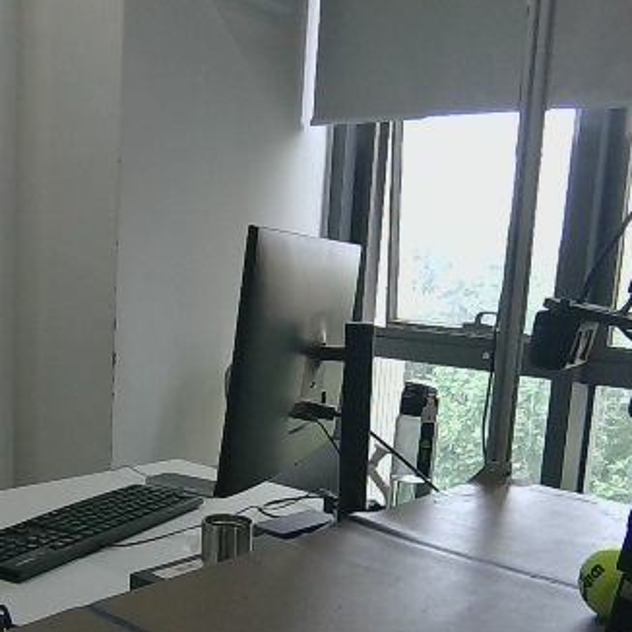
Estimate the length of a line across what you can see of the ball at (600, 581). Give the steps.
True size ≈ 6.1 cm
Edge pixels: (600, 551), (600, 617)
Size in the image = 617 − 551 = 66 px
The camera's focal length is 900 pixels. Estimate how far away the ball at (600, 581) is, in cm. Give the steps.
Distance = focal length × true size / size in the image = 900 × 6.1 / 66 = 83.2 cm
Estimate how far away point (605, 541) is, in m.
1.10
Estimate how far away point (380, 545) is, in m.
1.03
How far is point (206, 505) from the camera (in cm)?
153.2
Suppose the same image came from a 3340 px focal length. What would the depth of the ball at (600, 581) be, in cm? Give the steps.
Distance = focal length × true size / size in the image = 3340 × 6.1 / 66 = 308.7 cm
